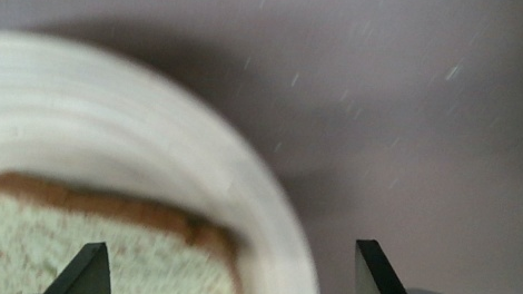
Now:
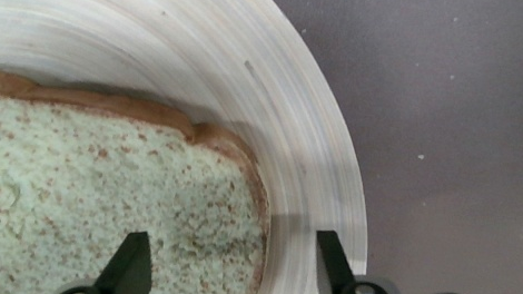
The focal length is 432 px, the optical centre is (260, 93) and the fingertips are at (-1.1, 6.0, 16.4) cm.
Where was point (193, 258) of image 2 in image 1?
out of view
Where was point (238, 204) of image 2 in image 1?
[222, 290]
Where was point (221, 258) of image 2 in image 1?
out of view
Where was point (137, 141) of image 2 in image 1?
[148, 242]
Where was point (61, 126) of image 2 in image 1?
[91, 229]
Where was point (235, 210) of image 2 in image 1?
out of view
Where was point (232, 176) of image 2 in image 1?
[218, 270]
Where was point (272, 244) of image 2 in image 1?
out of view
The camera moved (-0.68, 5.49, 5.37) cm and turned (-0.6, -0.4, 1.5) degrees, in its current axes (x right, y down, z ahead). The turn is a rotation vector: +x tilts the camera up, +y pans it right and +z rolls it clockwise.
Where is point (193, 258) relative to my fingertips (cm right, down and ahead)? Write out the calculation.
Same point in image 1: out of view, so can't triangulate
Estimated depth ≈ 16.7 cm
Right of the camera = (x - centre x) * depth / focal length = (193 - 260) * 16.7 / 432 = -2.6 cm
Down from the camera = (y - centre y) * depth / focal length = (258 - 93) * 16.7 / 432 = 6.4 cm
From the fingertips = (right, down, depth) - fingertips = (-2.6, 6.4, 16.7) - (-1.1, 6.0, 16.4) = (-1.5, 0.4, 0.3) cm
Between the fingers? yes
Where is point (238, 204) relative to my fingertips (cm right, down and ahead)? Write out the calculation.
Same point in image 1: (222, 290)
Lens distortion: small
Corrected for the turn = (222, 290) rotated by (0.6, 0.4, -1.5) degrees = (230, 285)
Parallax in y = 285 - 204 = 81 px
Pixels from centre = 285 - 93 = 192 px
Depth = (focal length * move down - pixels from centre * move ahead) / parallax = (432 * 5.49 - 192 * 5.37) / 81 = (2371.68 - 1031.04) / 81 = 1340.64 / 81 = 16.6 cm
Right of the camera = (x - centre x) * depth / focal length = (238 - 260) * 16.6 / 432 = -0.8 cm
Down from the camera = (y - centre y) * depth / focal length = (204 - 93) * 16.6 / 432 = 4.3 cm
From the fingertips = (right, down, depth) - fingertips = (-0.8, 4.3, 16.6) - (-1.1, 6.0, 16.4) = (0.3, -1.7, 0.2) cm
Between the fingers? maybe
